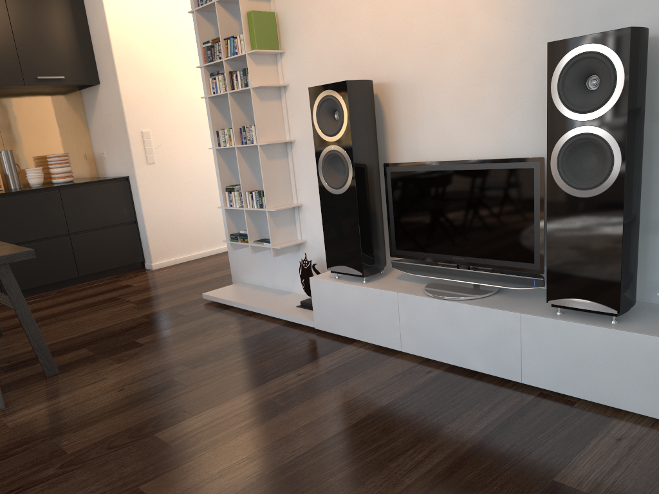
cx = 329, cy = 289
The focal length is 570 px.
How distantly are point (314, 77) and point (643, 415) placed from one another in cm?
240

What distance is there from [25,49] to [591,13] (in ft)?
14.9

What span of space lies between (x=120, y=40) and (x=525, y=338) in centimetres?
442

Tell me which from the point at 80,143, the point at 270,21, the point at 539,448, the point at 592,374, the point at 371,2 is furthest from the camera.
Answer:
the point at 80,143

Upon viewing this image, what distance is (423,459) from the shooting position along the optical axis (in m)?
1.95

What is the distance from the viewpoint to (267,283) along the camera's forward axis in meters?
4.14

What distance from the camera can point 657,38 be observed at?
2.01 m

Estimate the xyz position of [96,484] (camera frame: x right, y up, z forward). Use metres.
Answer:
(-0.82, -0.68, 2.00)

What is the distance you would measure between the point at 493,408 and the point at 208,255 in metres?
4.14

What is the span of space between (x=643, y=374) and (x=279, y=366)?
1607 mm

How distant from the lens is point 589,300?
2.10 m

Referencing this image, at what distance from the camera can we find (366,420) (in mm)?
2246

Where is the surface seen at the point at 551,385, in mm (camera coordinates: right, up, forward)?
(888, -383, 2272)

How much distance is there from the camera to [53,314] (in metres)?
4.23

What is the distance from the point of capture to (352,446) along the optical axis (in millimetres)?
2069

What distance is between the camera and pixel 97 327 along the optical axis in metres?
3.81

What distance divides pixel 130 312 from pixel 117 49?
246 cm

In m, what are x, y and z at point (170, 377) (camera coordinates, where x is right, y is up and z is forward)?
(-0.80, -0.44, 2.85)

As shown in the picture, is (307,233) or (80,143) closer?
(307,233)

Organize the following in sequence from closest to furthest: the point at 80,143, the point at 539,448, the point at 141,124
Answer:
1. the point at 539,448
2. the point at 141,124
3. the point at 80,143

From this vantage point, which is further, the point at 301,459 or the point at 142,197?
the point at 142,197

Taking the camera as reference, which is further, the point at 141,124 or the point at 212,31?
the point at 141,124

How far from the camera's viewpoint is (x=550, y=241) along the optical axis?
2.15 m
